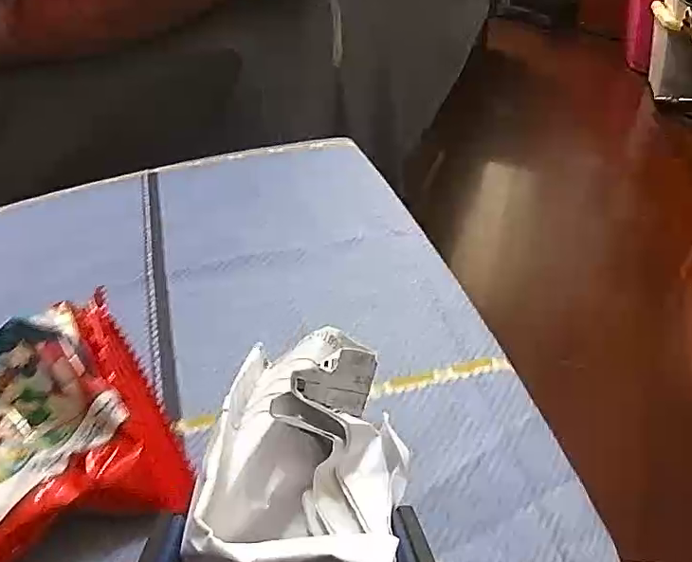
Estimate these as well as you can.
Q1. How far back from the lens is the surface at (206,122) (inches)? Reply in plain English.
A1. The z-distance from the camera to the surface at (206,122) is 17.4 in.

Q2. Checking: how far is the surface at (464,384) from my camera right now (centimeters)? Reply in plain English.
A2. The surface at (464,384) appears at a camera distance of 17.7 cm.

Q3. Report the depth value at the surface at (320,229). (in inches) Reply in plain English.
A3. The surface at (320,229) has a depth from the camera of 9.4 in.

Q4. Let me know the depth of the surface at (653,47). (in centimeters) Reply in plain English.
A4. Measured from the camera, the surface at (653,47) is 174.5 cm away.

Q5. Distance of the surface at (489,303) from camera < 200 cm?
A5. Yes.

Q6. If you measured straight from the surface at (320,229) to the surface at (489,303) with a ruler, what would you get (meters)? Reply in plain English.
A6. The distance from the surface at (320,229) to the surface at (489,303) is 0.781 m.

